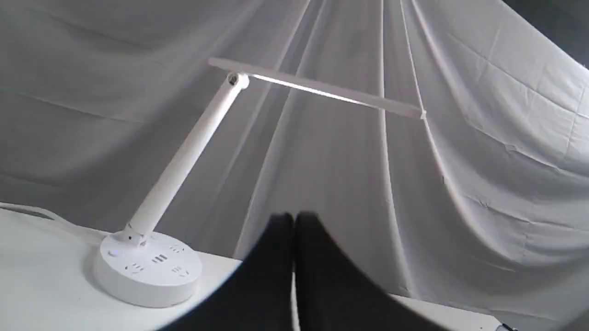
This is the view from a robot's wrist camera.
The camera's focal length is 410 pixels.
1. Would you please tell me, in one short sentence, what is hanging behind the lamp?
A draped sheet of fabric is hanging behind the lamp.
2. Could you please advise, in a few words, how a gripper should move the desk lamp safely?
Hold its base and keep it upright.
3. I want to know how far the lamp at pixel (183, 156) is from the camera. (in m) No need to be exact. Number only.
0.6
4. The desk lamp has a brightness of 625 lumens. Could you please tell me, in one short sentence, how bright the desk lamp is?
The desk lamp has a brightness of 625 lumens.
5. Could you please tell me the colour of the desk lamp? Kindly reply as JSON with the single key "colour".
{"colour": "white"}
